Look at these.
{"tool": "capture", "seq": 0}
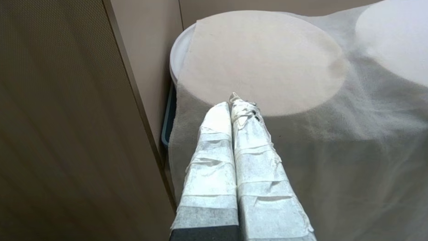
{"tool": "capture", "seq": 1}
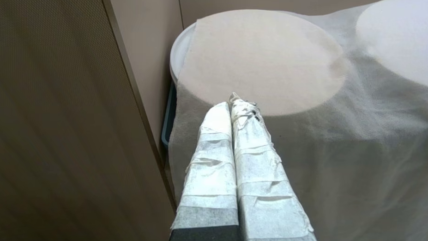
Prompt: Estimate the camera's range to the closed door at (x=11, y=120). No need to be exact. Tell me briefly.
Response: Roughly 30 cm.

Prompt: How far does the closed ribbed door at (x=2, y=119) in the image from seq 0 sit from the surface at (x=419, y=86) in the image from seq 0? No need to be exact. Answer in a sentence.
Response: They're about 47 cm apart.

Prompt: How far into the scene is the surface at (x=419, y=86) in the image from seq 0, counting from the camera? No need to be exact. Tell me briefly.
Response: About 36 cm from the camera.

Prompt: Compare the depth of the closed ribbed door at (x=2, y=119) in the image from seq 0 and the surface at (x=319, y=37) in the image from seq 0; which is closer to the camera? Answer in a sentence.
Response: The closed ribbed door at (x=2, y=119) in the image from seq 0 is closer.

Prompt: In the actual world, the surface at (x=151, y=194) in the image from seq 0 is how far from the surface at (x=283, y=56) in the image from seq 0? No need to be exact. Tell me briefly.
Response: Roughly 26 cm in a straight line.

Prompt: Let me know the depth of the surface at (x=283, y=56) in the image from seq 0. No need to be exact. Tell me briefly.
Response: 41 cm.

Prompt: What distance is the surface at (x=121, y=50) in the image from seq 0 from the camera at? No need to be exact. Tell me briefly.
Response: 25 cm from the camera.

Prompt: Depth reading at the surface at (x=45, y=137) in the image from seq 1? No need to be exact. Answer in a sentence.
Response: The camera is 32 cm from the surface at (x=45, y=137) in the image from seq 1.

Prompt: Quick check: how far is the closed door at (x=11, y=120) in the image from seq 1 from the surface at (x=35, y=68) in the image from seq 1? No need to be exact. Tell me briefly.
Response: Straight line: 8 cm.

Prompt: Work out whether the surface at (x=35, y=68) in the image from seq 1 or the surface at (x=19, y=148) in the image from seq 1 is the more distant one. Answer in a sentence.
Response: The more distant is the surface at (x=19, y=148) in the image from seq 1.

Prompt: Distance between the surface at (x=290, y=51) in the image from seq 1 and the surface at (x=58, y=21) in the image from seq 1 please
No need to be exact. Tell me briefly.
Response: roughly 30 cm

